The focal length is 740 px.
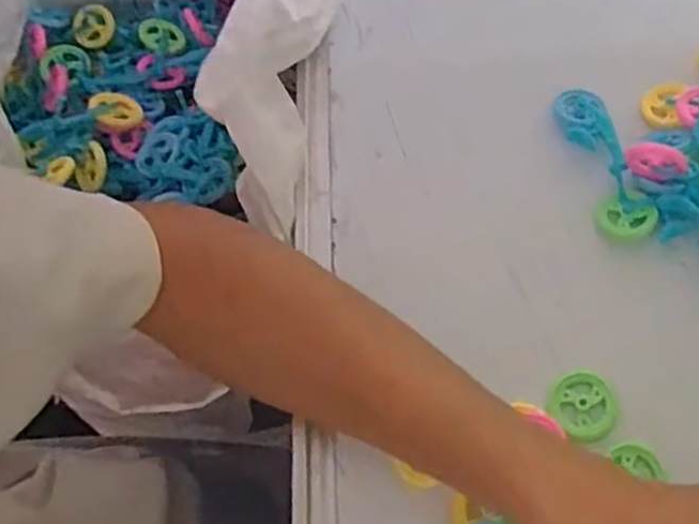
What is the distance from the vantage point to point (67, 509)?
1.259 feet

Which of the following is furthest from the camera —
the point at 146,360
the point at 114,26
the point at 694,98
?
the point at 114,26

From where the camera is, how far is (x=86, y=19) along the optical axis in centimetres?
53.7

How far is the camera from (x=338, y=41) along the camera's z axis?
0.431 m

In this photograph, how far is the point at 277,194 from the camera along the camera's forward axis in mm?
379

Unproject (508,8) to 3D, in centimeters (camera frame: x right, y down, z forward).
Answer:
(9.8, -15.7, 43.2)

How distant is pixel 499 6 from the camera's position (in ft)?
1.426

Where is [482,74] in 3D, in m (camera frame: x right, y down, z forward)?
(0.078, -0.110, 0.415)

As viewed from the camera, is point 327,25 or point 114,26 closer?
point 327,25

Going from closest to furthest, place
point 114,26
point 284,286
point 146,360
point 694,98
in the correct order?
1. point 284,286
2. point 694,98
3. point 146,360
4. point 114,26

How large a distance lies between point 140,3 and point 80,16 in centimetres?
6.2

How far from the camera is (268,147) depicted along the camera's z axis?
14.81 inches

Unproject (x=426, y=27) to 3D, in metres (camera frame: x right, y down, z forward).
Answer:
(0.047, -0.143, 0.435)

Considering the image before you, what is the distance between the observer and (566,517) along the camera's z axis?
0.222 m

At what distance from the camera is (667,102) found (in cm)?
36.5

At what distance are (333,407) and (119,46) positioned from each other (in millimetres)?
350

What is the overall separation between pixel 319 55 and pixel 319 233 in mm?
110

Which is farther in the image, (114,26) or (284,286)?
(114,26)

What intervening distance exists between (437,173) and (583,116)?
0.275 feet

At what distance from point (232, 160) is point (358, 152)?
9.5 cm

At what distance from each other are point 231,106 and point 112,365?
5.37 inches

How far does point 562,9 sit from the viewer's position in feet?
1.400

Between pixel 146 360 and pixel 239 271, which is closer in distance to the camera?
pixel 239 271
